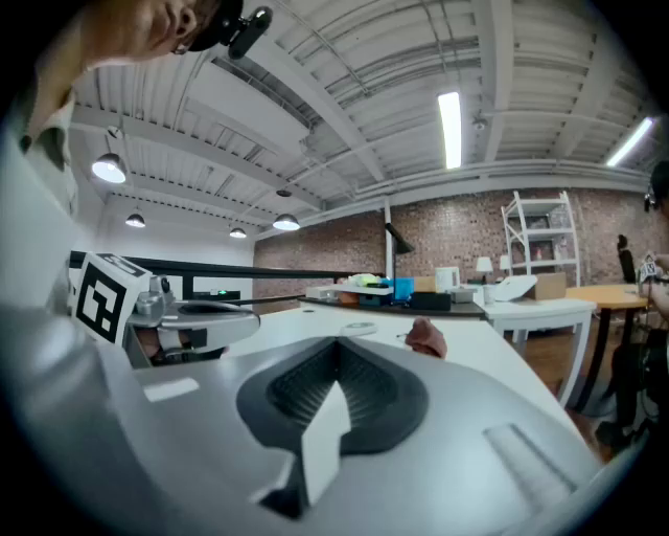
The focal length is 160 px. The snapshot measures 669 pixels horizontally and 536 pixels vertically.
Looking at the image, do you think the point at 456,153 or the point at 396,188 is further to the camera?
the point at 396,188

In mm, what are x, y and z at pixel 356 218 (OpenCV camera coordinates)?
(491, -1016, 3602)

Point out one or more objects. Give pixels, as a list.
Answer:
- brown cloth (427, 338)

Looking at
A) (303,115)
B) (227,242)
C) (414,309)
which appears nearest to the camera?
(414,309)

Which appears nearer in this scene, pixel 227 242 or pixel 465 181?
pixel 465 181

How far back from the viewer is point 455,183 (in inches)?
91.97

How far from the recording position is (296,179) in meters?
2.568

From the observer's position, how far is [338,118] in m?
1.476

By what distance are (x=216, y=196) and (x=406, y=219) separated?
481.6cm

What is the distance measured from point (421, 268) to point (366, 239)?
4.334ft

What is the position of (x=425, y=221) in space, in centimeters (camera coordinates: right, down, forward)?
(167.9, -75.0, 266.5)

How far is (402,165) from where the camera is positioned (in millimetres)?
2596

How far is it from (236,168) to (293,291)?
3448 millimetres

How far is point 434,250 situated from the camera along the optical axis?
254.5 centimetres

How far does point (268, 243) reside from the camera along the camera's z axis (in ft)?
19.004

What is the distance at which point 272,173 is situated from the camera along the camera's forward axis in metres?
2.888

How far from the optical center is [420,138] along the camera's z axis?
1.891m

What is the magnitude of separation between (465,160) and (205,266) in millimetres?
3736
